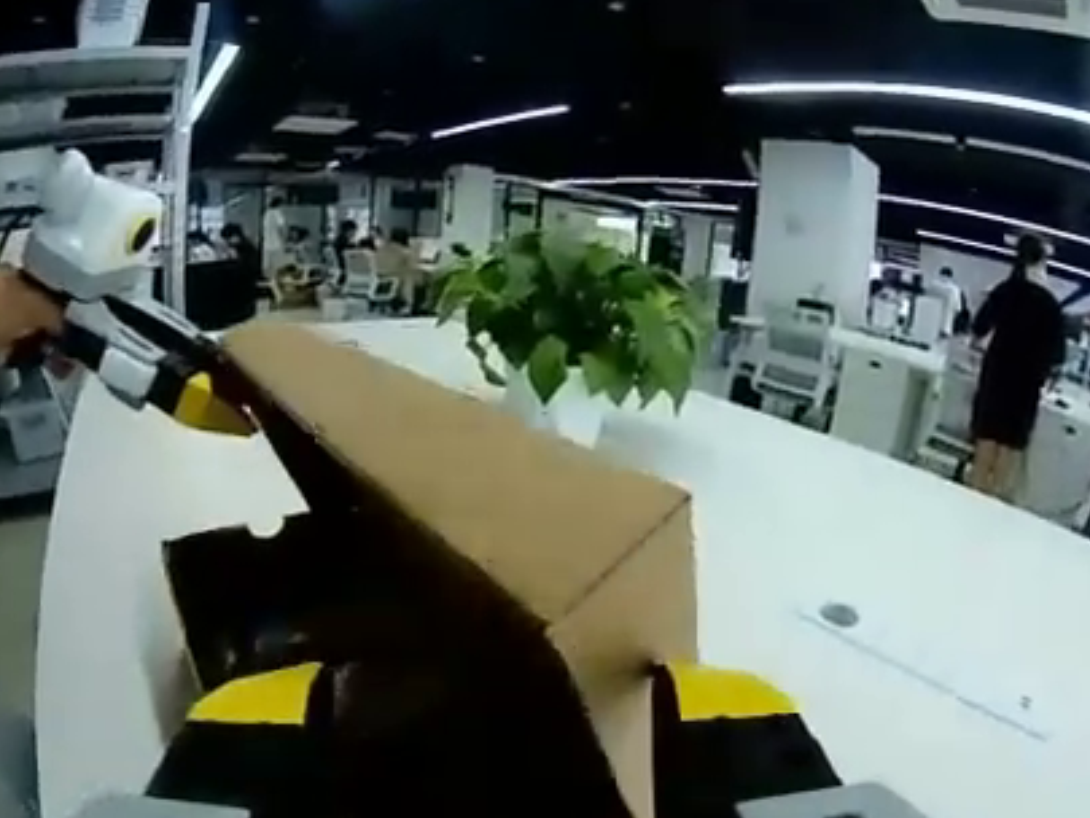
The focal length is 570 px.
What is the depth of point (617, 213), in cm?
564.2
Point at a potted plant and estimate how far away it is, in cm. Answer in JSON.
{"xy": [590, 326], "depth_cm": 67.0}
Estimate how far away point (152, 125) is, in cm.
259.0
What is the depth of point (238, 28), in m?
3.070
